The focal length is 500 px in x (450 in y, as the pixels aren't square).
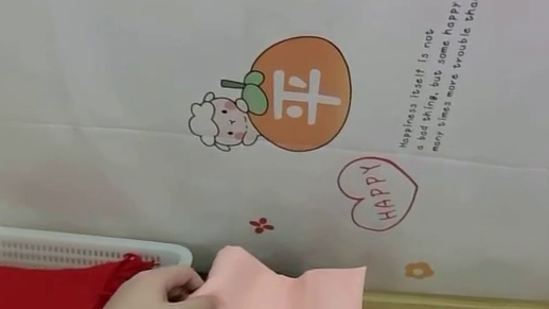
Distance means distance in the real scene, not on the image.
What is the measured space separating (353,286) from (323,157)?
19.5cm

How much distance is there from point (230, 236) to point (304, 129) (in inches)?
8.69

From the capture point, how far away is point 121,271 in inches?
26.00

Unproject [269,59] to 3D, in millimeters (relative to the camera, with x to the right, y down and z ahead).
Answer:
(-4, -121, 594)

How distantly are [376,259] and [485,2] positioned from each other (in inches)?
16.88

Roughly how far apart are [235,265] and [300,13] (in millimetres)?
326

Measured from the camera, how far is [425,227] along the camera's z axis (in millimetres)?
703

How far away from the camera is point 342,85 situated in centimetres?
60.5

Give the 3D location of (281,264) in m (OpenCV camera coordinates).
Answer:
(0.013, 0.189, 0.774)

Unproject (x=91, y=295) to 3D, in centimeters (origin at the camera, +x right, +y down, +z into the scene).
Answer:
(-21.8, 19.0, 63.7)

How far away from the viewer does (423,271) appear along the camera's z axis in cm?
75.2

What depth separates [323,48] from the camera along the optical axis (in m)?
0.583

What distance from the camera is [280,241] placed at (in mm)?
746

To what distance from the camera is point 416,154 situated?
25.35 inches

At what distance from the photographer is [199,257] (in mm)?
772

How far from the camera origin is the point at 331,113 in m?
0.625
